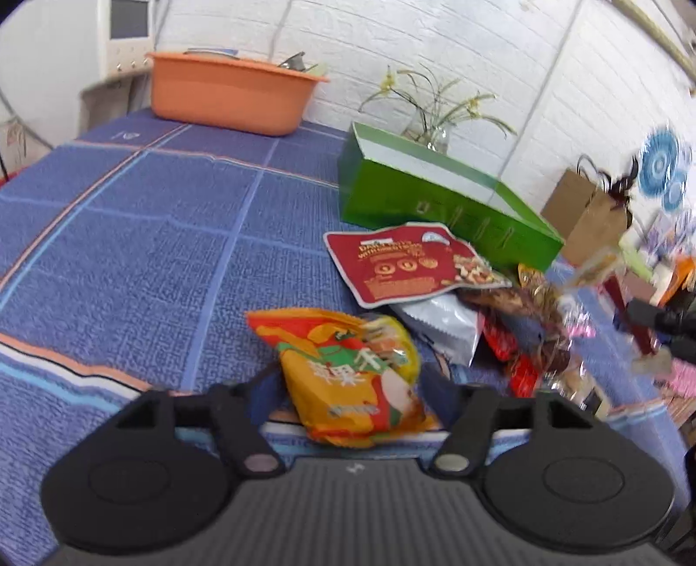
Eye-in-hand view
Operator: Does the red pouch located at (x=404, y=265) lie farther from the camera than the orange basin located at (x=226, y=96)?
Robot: no
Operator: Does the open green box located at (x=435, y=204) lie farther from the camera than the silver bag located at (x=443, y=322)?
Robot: yes
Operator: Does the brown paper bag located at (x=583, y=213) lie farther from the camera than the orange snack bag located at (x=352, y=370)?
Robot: yes
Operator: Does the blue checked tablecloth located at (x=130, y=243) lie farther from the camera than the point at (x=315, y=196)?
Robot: no
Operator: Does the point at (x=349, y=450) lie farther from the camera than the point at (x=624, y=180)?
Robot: no
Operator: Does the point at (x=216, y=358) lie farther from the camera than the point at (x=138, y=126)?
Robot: no
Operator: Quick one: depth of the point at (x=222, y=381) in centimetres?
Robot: 14.7
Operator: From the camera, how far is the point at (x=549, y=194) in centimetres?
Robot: 85.3
